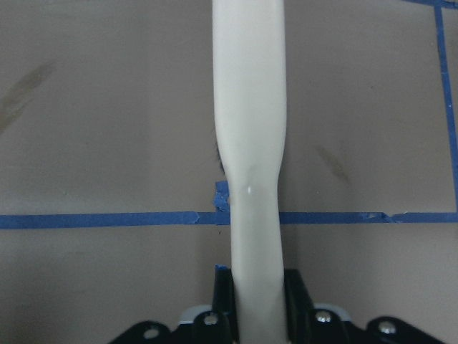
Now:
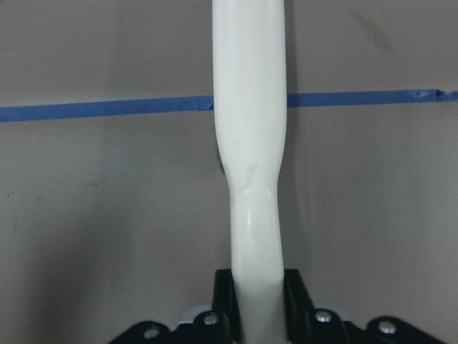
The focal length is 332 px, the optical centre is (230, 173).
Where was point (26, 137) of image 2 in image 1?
[24, 244]
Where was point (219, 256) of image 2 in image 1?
out of view
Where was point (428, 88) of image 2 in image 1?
[375, 211]
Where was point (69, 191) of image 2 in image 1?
[59, 297]
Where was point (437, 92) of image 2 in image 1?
[382, 214]
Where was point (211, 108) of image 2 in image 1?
[197, 222]
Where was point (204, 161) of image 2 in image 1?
[187, 271]
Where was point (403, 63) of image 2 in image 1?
[356, 189]
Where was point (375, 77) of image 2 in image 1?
[334, 200]
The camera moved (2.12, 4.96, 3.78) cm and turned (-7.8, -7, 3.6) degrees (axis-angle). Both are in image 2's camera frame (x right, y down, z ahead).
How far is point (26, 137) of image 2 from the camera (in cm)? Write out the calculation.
Match in image 1: (24, 244)
Lens distortion: small
Without the rotation = (24, 244) rotated by (7.8, 7, -3.6) degrees = (83, 205)
Disparity in y = 205 - 137 = 68 px
Pixels from centre = 205 - 173 = 32 px
Depth = (focal length * move down - pixels from centre * move ahead) / disparity = (332 * 4.96 - 32 * 3.78) / 68 = (1646.72 - 120.96) / 68 = 1525.76 / 68 = 22.4 cm
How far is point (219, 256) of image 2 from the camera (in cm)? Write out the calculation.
Match in image 1: out of view, so can't triangulate
Depth ≈ 23.1 cm
